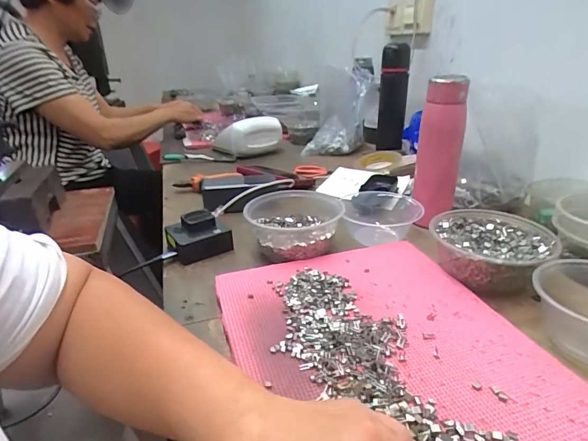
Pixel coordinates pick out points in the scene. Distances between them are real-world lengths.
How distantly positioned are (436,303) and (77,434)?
110.1 cm

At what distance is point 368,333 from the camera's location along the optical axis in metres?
0.370

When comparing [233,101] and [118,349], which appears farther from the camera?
[233,101]

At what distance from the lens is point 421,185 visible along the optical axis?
0.645 metres

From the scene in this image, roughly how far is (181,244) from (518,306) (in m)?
0.418

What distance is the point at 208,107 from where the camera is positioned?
5.277 feet

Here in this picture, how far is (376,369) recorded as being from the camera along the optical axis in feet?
1.089

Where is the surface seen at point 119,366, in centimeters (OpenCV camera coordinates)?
(-12.7, 10.6, 28.4)

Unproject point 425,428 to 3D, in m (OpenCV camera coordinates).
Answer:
(0.096, 0.152, 0.286)

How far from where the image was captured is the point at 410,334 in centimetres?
37.9

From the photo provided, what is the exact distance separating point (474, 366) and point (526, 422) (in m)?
0.057

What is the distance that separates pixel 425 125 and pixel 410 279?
0.841 ft

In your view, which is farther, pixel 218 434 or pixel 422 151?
pixel 422 151

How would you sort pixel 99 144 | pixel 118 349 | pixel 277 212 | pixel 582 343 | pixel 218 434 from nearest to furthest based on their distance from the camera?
pixel 218 434, pixel 118 349, pixel 582 343, pixel 277 212, pixel 99 144

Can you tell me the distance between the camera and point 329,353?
35.3 centimetres

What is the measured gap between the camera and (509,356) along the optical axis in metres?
0.352

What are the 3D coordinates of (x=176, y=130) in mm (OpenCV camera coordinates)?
(-376, -288, 1257)

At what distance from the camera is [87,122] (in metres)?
1.049

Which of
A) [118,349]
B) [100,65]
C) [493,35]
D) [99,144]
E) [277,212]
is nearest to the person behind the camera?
[118,349]

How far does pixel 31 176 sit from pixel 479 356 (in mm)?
812

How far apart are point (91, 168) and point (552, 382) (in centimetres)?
124.1

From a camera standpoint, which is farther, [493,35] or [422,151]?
[493,35]

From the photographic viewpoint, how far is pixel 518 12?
0.884 meters
